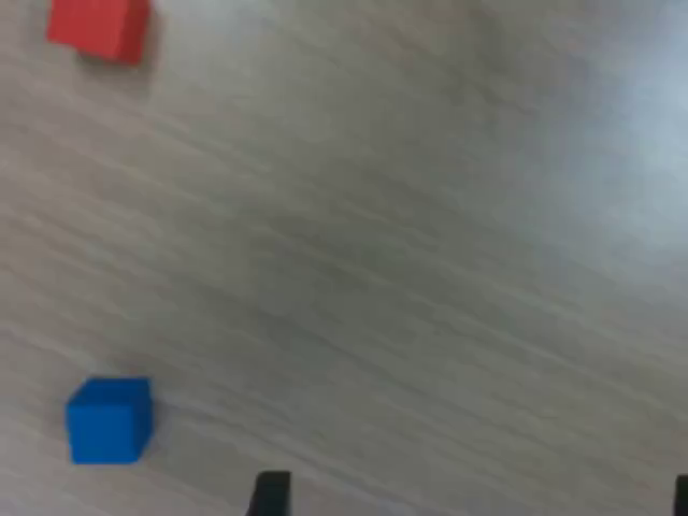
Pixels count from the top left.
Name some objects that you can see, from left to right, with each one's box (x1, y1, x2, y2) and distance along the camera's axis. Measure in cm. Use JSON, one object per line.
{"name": "red cube", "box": [47, 0, 150, 64], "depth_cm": 22.4}
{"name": "blue cube", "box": [66, 377, 153, 464], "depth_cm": 25.4}

